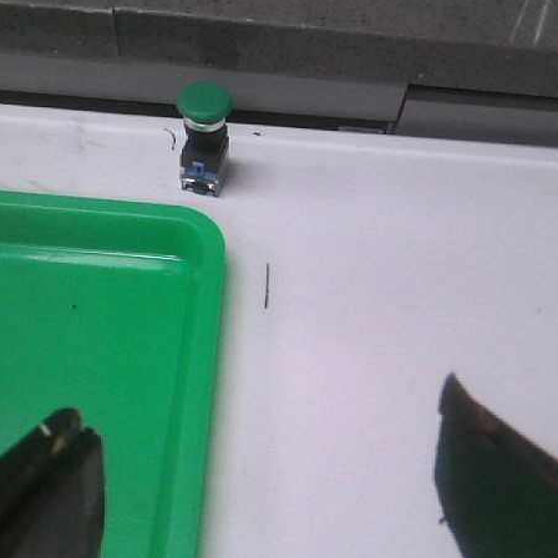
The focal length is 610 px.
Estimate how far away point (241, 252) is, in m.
0.43
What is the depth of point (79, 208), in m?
0.41
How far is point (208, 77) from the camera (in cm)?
48.9
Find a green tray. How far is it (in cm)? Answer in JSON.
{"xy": [11, 308], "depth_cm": 39.1}
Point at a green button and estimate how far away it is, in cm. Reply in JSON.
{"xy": [204, 101], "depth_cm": 41.5}
